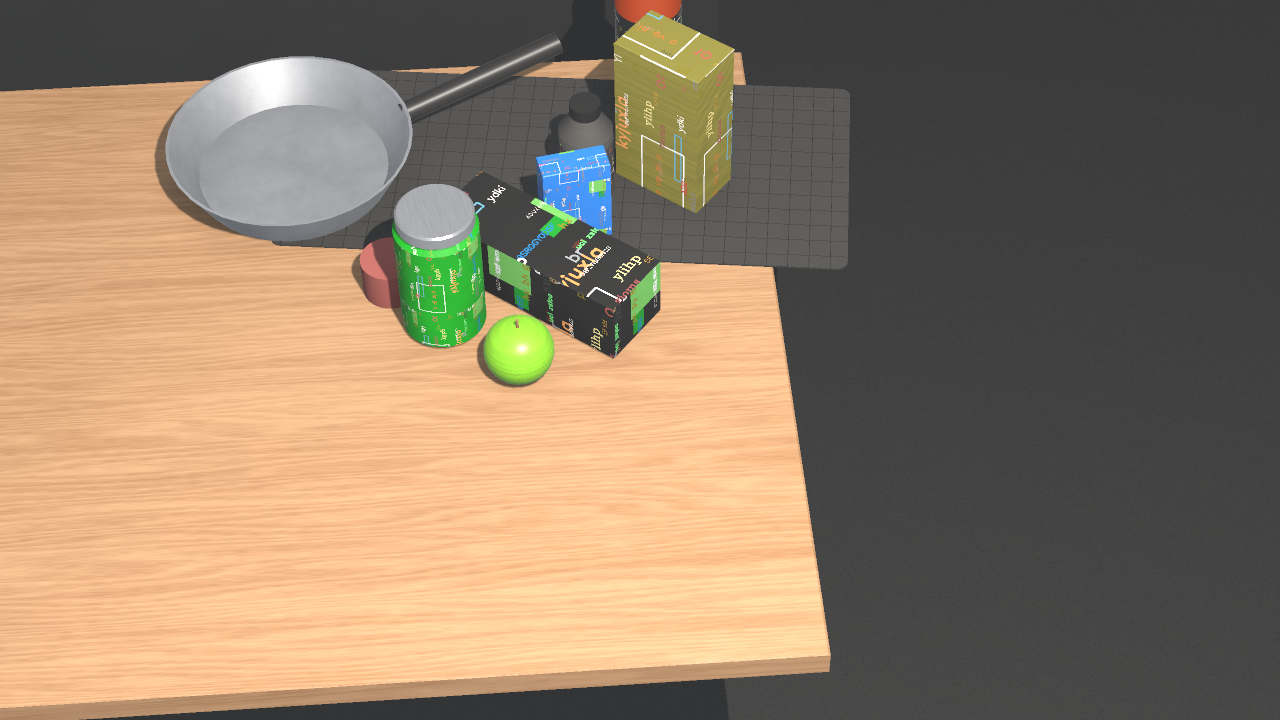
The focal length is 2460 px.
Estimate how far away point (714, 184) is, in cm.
239.3
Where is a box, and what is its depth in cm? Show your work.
Location: (578, 185)
Edge pixels: (538, 191), (610, 189)
Size in pixels = sqrt((610 - 538)**2 + (191 - 189)**2) = 72 px
True size ~ 7.0 cm
Depth = focal length * true size / size in pixels = 2460 * 7.0 / 72 = 239.2 cm
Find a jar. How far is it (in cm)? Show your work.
Location: (439, 265)
Edge pixels: (432, 184), (445, 346)
Size in pixels = sqrt((445 - 432)**2 + (346 - 184)**2) = 163 px
True size ~ 15.5 cm
Depth = focal length * true size / size in pixels = 2460 * 15.5 / 163 = 233.9 cm
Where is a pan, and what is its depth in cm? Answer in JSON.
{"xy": [308, 139], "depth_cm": 245.6}
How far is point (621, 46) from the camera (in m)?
2.295
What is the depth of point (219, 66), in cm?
293.9
